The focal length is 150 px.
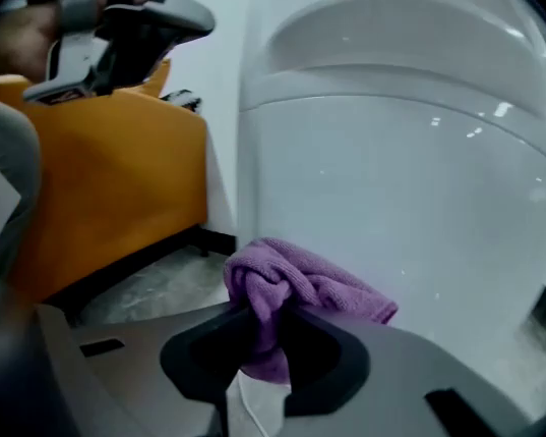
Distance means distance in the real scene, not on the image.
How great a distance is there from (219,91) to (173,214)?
0.458m

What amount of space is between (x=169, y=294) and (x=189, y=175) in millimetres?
389

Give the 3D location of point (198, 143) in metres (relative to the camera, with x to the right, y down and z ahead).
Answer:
(-0.260, -0.267, 0.482)

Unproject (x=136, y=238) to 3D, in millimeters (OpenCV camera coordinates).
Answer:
(-346, 48, 311)

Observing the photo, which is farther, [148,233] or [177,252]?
[177,252]

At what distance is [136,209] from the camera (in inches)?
12.03

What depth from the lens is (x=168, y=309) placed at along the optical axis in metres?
0.337

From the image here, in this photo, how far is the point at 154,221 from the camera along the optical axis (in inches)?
14.20

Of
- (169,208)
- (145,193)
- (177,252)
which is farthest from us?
(177,252)

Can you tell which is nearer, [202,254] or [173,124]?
[173,124]

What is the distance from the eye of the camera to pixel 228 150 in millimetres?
502

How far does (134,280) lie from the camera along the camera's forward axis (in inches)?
15.73

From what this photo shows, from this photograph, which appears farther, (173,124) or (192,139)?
(192,139)

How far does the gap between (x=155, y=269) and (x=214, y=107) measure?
639 millimetres

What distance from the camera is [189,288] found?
0.430 meters

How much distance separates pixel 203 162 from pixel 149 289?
477 mm

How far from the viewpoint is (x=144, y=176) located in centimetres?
31.6

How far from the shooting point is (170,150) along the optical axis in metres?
0.377

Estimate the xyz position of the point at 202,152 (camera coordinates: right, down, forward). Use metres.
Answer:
(-0.255, -0.243, 0.510)

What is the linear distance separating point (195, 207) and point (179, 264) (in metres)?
0.243

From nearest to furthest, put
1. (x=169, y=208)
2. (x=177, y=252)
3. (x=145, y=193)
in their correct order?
(x=145, y=193), (x=169, y=208), (x=177, y=252)

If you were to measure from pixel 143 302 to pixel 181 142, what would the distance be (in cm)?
49.6

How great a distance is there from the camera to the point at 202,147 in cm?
50.3
